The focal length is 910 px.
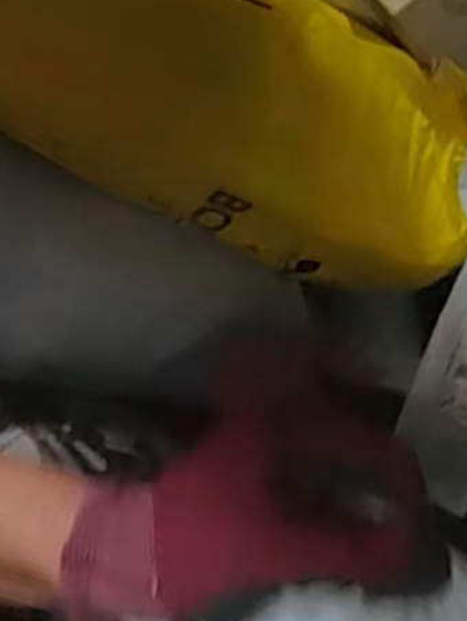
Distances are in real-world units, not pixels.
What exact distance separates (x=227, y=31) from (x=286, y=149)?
8.2 cm

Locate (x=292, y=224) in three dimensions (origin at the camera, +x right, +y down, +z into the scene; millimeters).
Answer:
(38, -56, 580)

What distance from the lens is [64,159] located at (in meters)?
0.557

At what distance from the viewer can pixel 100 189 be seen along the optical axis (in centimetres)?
59.6

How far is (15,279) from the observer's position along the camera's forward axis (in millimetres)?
529

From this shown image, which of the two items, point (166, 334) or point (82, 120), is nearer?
point (82, 120)

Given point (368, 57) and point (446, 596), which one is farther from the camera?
point (368, 57)

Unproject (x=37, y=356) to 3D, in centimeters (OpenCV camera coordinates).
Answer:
(-12.6, 2.8, 59.8)

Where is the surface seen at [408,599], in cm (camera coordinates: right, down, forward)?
(5.6, 9.0, 30.4)

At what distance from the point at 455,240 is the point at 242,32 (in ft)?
0.676

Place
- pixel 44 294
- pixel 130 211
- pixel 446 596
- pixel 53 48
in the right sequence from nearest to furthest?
pixel 446 596, pixel 53 48, pixel 44 294, pixel 130 211

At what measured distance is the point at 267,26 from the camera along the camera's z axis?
0.514 metres

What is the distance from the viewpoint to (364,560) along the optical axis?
0.303 m

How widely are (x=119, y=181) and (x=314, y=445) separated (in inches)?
11.71

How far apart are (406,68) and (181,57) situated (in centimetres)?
15.1

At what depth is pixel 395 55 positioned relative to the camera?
1.846ft

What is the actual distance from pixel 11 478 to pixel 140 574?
0.249ft

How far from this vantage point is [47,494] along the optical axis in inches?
14.19

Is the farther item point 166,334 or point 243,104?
point 166,334

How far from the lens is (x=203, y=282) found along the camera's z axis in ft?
2.044

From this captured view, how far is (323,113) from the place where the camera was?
548 millimetres

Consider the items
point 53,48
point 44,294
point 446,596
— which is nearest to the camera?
point 446,596

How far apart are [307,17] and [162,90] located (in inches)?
3.92
